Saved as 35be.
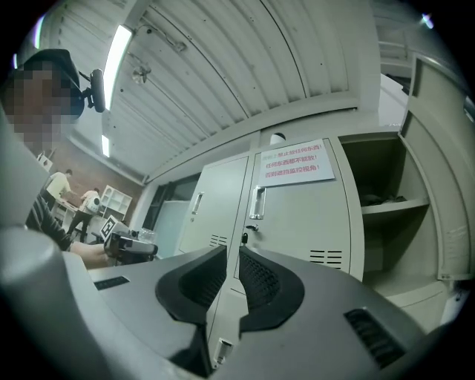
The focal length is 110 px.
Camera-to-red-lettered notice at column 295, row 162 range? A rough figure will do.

311 mm

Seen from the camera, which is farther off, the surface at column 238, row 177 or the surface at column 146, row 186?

the surface at column 146, row 186

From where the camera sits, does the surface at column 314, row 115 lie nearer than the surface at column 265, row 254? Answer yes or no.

no

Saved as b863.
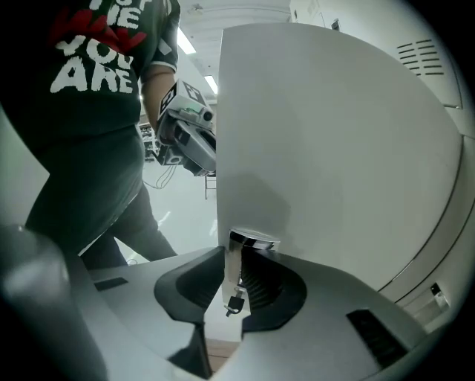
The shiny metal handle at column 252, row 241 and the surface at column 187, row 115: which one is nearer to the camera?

the shiny metal handle at column 252, row 241

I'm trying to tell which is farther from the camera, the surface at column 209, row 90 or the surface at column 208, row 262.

the surface at column 209, row 90

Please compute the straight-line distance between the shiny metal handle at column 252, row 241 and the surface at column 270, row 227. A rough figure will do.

20 mm

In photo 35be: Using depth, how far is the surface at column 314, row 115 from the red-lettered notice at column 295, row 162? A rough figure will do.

1132 mm

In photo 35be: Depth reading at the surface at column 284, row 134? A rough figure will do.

1026 mm

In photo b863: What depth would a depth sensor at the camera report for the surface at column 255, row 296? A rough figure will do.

76 mm

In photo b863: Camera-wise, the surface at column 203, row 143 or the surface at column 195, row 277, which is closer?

the surface at column 195, row 277

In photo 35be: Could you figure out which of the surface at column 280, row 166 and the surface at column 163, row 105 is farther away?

the surface at column 163, row 105

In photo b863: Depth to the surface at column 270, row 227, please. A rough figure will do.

97 mm

